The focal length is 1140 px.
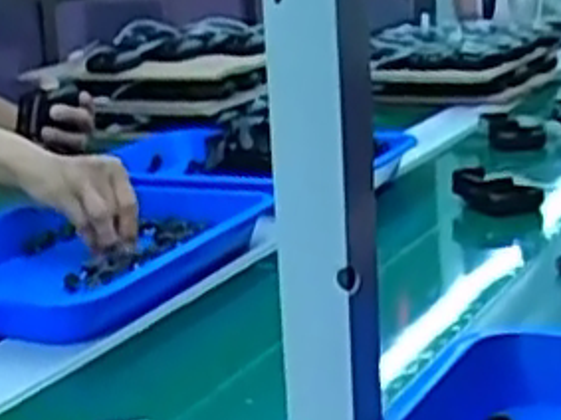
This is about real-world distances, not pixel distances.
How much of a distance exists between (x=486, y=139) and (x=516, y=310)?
674 mm

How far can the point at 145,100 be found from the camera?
169.6cm

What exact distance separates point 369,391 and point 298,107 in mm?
160

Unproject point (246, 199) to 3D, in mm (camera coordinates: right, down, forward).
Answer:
(-35, -11, 1162)

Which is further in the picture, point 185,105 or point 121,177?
point 185,105

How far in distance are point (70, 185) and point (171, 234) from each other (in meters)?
0.123

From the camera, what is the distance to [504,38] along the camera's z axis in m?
1.842

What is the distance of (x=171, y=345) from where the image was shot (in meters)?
0.916

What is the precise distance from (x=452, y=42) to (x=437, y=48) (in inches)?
1.12

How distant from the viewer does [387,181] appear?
52.71 inches

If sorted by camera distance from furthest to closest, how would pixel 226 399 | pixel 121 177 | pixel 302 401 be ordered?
pixel 121 177, pixel 226 399, pixel 302 401

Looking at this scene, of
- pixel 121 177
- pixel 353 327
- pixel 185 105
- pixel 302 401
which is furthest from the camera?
pixel 185 105

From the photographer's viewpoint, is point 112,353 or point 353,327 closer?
point 353,327

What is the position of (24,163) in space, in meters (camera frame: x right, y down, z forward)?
(-0.258, -0.047, 1.139)

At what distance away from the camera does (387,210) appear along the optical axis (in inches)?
47.68

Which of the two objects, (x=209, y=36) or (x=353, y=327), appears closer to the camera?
(x=353, y=327)

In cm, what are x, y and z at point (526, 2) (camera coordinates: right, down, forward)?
(43.5, -36.8, 208.1)

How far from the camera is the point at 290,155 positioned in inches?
24.12

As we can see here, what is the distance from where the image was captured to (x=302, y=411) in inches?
26.63

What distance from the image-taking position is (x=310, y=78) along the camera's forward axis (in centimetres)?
58.5

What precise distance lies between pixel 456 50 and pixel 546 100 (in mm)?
187

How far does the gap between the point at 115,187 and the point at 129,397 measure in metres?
0.276

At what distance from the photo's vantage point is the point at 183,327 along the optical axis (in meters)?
0.921
